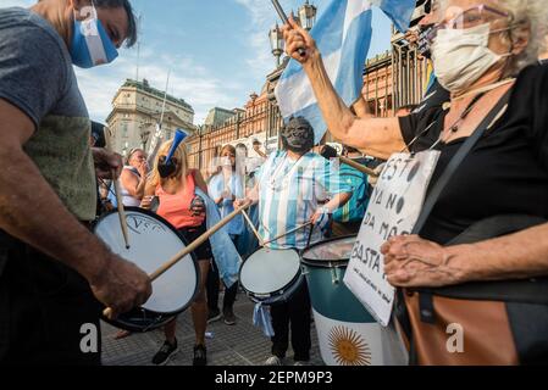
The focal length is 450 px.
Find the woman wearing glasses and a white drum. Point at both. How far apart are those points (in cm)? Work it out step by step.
Woman wearing glasses: at (225, 202), depth ≈ 392.8 cm
White drum: at (149, 260), depth ≈ 128.8 cm
Difference in the image plane ≈ 13.6 cm
Depth difference = 392.8 - 128.8 = 264.0 cm
Total distance = sqrt(difference in the image plane^2 + depth difference^2) = sqrt(13.6^2 + 264.0^2) = 264.4 cm
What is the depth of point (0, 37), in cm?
90.7
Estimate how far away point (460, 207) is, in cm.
97.8
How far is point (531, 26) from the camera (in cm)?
107.1
